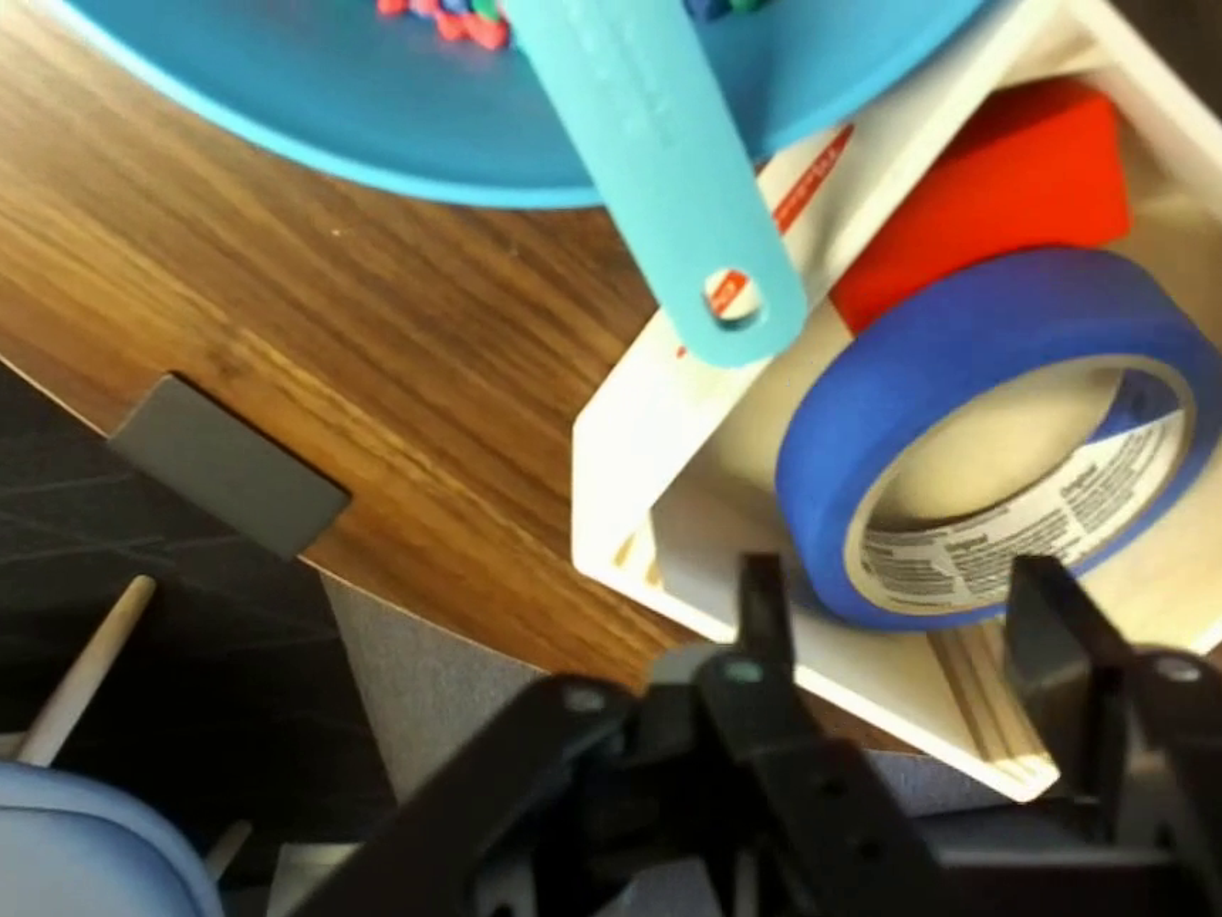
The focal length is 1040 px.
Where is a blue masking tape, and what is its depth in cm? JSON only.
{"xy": [1049, 307], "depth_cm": 18.3}
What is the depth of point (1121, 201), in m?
0.197
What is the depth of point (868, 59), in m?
0.159
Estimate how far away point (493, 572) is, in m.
0.282
